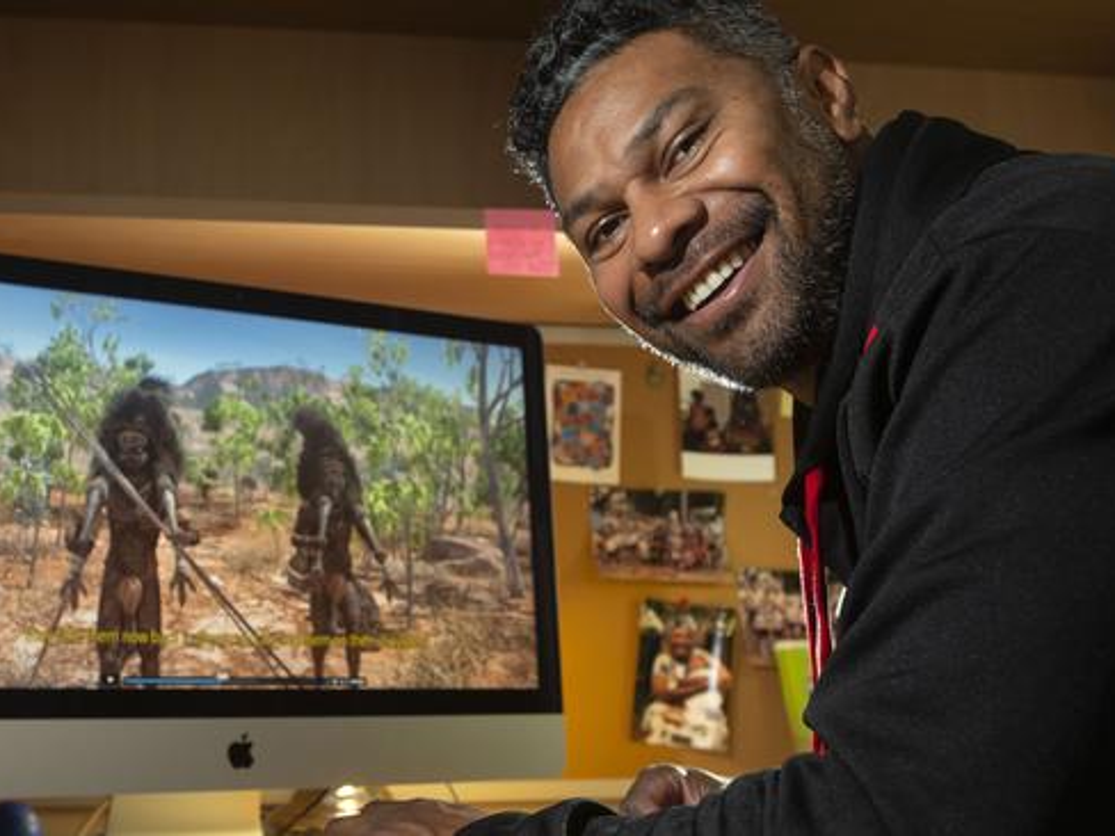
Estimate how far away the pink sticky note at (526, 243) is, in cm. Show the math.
Edges: (484, 242), (558, 242)
Physical size ≈ 7.5 cm
Size in pixels = 558 - 484 = 74 px
Focal length ≈ 1390 px
Distance from the camera = focal length * physical size / size in pixels = 1390 * 7.5 / 74 = 140.9 cm
